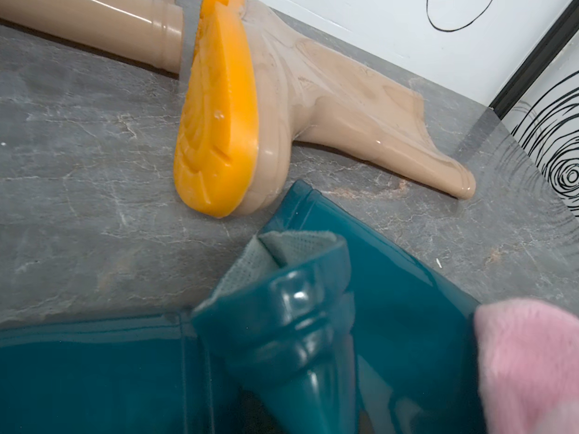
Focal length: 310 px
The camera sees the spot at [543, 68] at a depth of 21.5 in.
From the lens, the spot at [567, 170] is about 18.9 in away.
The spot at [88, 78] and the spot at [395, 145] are 9.1 in apart.
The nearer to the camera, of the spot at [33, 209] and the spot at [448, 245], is the spot at [33, 209].
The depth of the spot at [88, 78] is 9.6 in.
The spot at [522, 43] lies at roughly 21.3 in from the camera.
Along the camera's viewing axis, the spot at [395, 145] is 11.0 in out.
